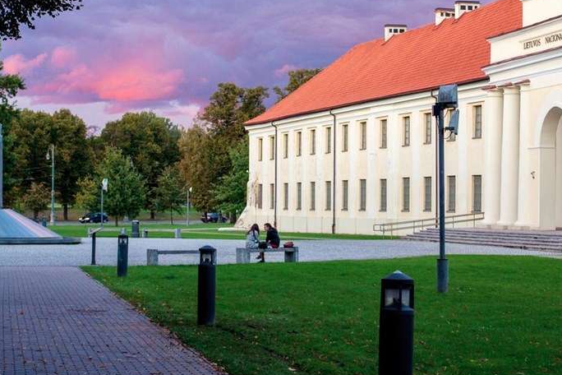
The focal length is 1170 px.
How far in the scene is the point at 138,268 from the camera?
97.4ft

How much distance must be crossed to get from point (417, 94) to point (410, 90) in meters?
0.67

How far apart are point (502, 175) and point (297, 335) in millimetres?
35748

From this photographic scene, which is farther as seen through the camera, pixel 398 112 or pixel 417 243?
pixel 398 112

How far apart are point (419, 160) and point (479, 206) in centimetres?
613

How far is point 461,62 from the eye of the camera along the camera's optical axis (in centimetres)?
5885

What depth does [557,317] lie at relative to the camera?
1635 cm

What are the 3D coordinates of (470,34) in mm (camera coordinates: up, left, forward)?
(8086, -10051, 61637)

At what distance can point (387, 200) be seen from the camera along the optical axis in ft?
213

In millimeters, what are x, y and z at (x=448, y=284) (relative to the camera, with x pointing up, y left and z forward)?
(-1860, -3192, 22370)

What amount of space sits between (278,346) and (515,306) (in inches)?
230

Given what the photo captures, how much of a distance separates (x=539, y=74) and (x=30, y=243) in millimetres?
20842

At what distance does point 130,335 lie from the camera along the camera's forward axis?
14979 millimetres

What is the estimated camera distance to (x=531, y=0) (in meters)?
46.6

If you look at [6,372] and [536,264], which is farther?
[536,264]

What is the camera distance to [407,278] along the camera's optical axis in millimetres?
9017

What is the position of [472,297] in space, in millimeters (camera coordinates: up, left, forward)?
(-1862, -3253, 19860)

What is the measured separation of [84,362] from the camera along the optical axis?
1257cm

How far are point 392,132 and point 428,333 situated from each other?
164 feet

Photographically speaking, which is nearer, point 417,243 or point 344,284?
point 344,284

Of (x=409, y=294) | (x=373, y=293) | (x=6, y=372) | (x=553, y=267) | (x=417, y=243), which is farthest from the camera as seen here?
(x=417, y=243)

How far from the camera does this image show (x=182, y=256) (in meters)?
36.7

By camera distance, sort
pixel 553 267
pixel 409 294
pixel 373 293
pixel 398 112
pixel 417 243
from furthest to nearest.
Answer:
pixel 398 112
pixel 417 243
pixel 553 267
pixel 373 293
pixel 409 294
